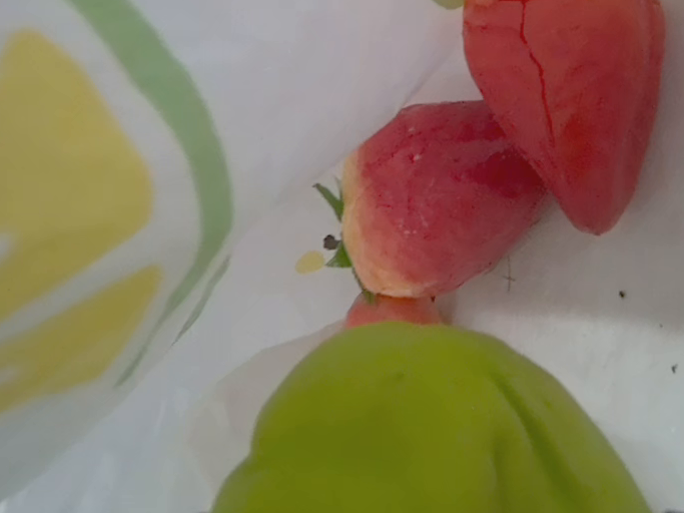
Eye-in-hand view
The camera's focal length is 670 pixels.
Measured in 3D, the distance from the surface at (468, 45) to the red stemmed fruit seen at (567, 71) is 2.5 cm.
Seen from the camera, the red stemmed fruit seen at (567, 71) lies at a depth of 12.8 cm.
distance from the strawberry seen at (437, 201) to the surface at (466, 170) is roughly 1.0 cm
